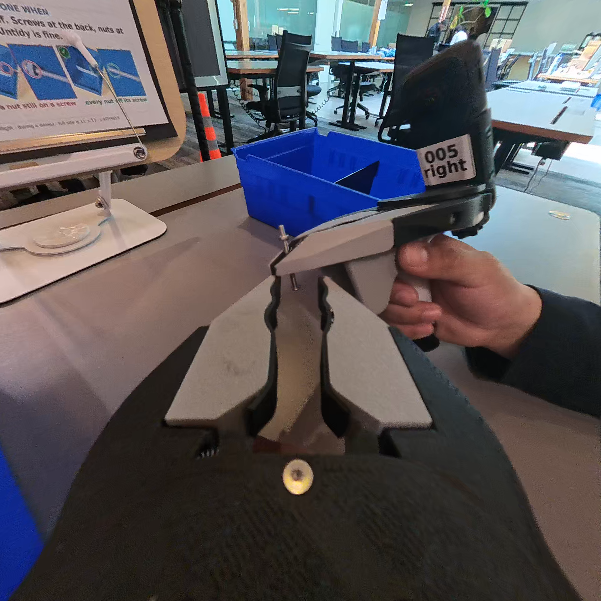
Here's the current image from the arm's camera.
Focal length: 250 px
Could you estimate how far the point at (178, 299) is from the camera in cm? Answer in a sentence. The camera is 29.0 cm from the point at (178, 299).
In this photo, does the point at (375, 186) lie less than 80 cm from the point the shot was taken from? yes
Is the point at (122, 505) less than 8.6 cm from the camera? yes
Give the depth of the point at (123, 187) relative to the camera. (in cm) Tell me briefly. Roughly 48.6 cm.
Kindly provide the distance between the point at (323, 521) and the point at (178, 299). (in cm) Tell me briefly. 28.8 cm
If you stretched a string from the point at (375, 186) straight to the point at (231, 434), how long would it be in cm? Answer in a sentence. I'd say 49.1 cm.
